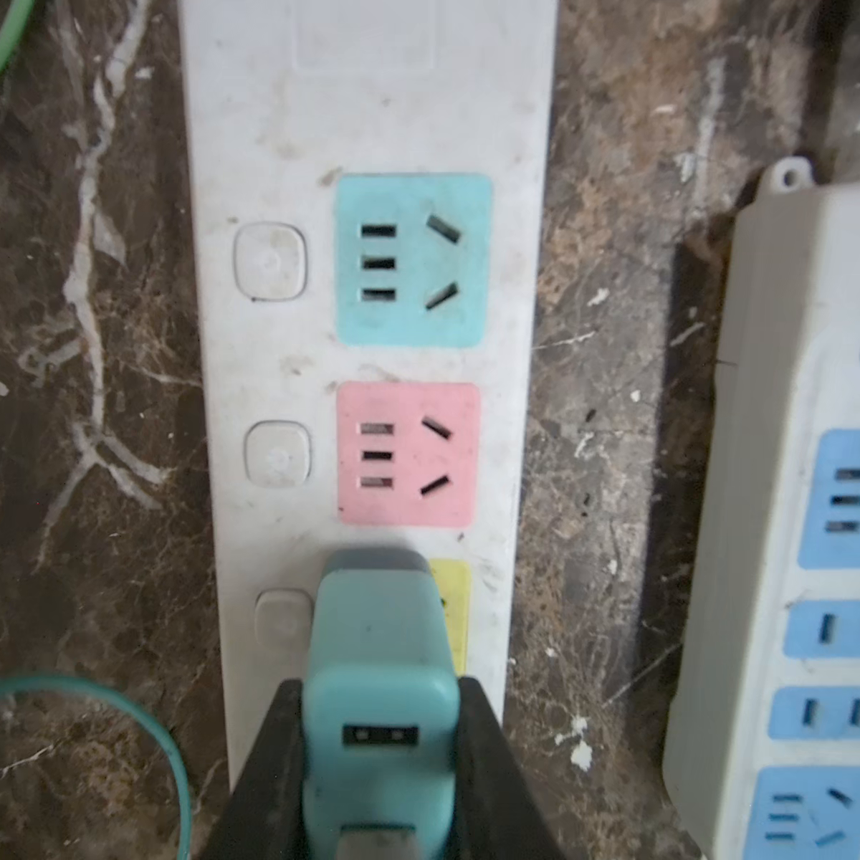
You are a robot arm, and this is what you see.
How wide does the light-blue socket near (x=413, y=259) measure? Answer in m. About 0.034 m.
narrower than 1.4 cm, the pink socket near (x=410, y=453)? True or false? False.
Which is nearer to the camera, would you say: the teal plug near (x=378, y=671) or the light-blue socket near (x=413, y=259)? The teal plug.
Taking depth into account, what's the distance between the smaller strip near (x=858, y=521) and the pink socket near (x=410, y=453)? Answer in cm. About 11.2 cm.
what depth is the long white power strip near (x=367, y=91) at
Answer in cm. About 10.0 cm.
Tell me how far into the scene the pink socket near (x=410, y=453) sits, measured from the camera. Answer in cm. About 11.6 cm.
